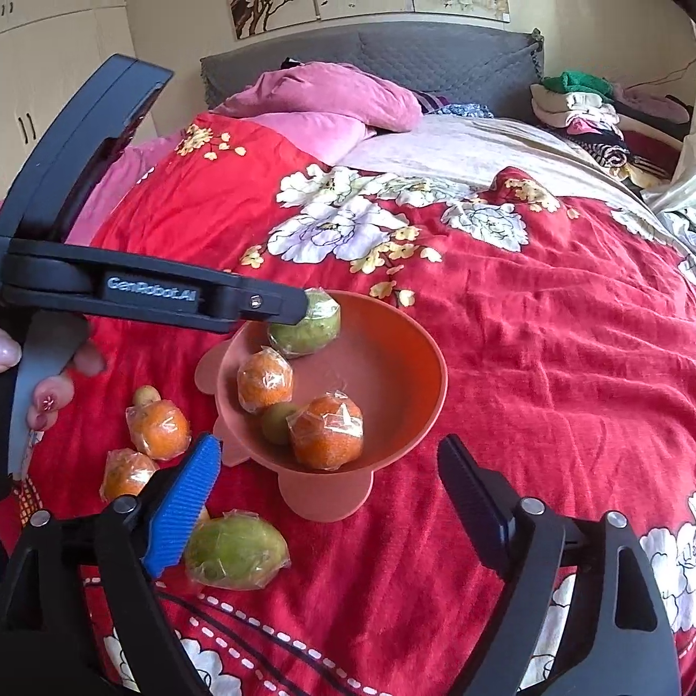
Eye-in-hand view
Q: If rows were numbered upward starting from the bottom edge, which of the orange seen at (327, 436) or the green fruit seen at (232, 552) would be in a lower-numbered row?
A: The green fruit.
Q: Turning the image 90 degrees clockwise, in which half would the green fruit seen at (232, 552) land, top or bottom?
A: Top.
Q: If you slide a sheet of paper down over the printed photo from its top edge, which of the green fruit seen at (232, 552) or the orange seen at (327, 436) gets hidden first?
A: The orange.
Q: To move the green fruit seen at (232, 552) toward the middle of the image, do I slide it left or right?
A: Right.
